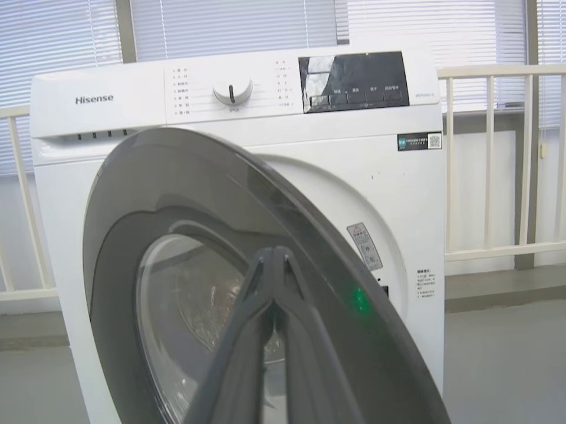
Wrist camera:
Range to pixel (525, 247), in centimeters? 132.9
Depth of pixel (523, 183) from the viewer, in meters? 1.314
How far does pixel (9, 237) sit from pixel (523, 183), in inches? 90.7
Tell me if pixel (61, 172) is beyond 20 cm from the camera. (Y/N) Y
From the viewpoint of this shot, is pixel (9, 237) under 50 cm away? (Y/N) N
